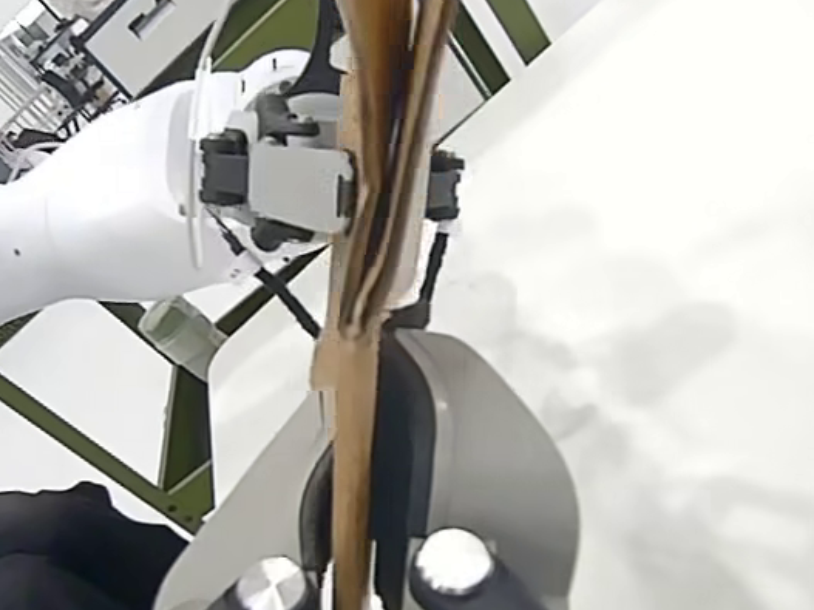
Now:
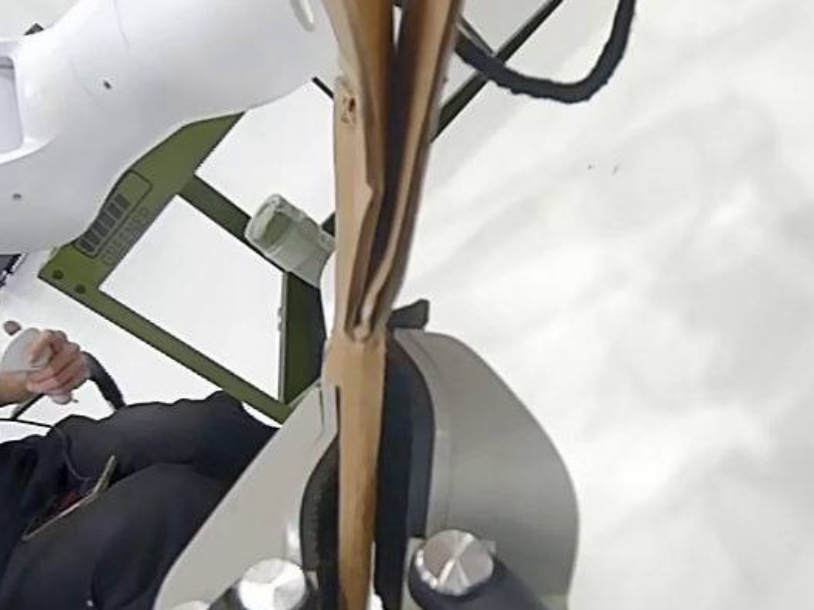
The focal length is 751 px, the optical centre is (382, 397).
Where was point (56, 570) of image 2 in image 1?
out of view
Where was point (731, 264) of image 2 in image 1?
[563, 370]
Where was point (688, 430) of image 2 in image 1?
hidden
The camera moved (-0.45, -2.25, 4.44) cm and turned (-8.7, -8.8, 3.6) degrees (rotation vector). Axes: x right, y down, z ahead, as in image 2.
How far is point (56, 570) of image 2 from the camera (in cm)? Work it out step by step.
In image 1: out of view, so can't triangulate
Depth ~ 91.4 cm
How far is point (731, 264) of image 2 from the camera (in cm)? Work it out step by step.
In image 1: (563, 370)
Lens distortion: too large to triangulate
Depth ~ 34.6 cm
